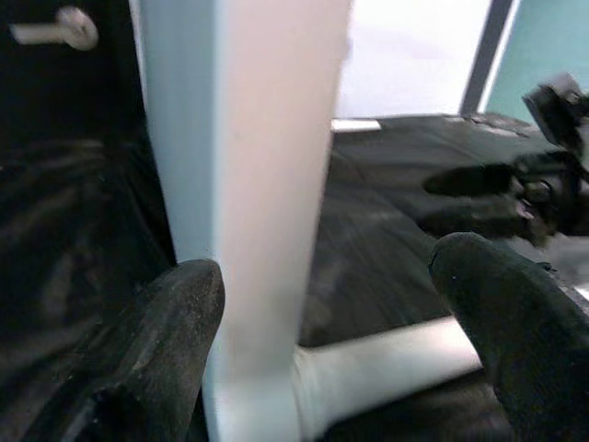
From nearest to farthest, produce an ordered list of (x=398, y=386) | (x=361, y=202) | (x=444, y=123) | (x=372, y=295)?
(x=398, y=386) < (x=372, y=295) < (x=361, y=202) < (x=444, y=123)

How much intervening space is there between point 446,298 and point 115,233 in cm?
34.3

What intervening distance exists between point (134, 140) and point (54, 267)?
294 mm

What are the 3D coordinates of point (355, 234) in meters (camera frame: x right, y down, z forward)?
(0.057, 0.014, 0.385)

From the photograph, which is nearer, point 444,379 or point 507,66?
point 444,379

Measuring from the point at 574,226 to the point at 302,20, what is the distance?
0.25 m

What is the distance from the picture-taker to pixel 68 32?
23.74 inches

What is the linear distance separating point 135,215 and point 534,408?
1.277 ft

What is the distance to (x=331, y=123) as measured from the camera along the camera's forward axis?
0.13 meters

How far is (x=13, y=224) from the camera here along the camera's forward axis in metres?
0.36

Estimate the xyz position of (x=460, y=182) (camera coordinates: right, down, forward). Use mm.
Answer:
(132, -31, 308)

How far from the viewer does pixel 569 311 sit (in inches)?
2.53

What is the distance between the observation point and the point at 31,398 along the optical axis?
221mm

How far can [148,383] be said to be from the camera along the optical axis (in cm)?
6.1

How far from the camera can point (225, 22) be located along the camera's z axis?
10.5cm

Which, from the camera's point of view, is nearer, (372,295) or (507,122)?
(372,295)

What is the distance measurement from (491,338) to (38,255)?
369 mm

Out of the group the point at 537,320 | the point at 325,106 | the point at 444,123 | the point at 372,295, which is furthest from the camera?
the point at 444,123

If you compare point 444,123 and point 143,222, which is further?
point 444,123

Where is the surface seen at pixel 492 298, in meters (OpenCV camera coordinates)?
(0.040, 0.017, 0.079)

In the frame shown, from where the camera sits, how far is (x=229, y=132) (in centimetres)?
12.0

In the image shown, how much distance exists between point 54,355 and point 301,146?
23.1 cm

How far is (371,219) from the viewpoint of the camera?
41.3cm
